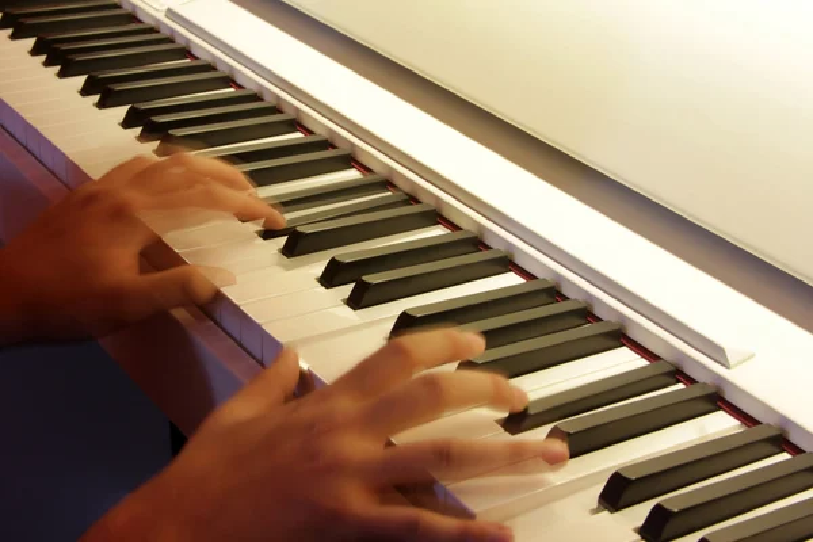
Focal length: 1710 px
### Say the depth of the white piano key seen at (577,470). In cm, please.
About 76.0 cm

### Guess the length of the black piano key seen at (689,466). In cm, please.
About 8.6 cm

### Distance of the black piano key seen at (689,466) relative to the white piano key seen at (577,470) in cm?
About 5.0 cm

